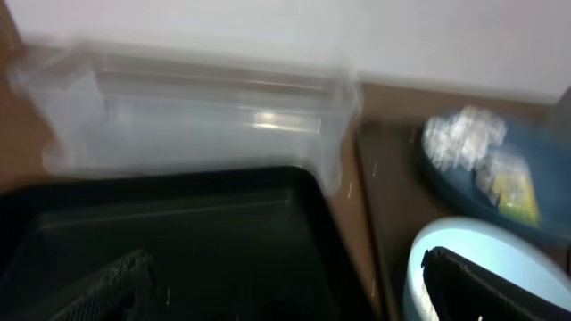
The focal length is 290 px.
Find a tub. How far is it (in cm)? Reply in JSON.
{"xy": [197, 112], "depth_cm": 29.0}
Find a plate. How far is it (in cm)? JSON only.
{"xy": [535, 178], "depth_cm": 36.4}
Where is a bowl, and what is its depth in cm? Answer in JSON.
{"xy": [498, 253], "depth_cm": 23.4}
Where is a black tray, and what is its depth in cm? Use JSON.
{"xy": [178, 233], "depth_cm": 26.5}
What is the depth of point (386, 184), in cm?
34.6
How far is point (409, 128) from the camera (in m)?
0.44
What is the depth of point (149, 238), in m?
0.26
